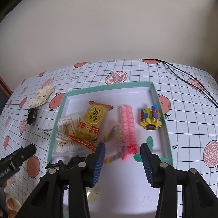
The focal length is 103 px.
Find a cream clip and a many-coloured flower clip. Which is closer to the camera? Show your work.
Cream clip: at (93, 194), depth ≈ 12.6 cm
Many-coloured flower clip: at (151, 120), depth ≈ 17.2 cm
Compare the depths: 12.6 < 17.2
Closer: cream clip
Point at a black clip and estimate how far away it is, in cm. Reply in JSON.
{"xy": [69, 163], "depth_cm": 15.1}
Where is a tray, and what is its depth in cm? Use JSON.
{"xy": [153, 94], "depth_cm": 22.4}
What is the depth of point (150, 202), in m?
0.13
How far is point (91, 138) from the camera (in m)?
0.17
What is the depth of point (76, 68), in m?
0.36
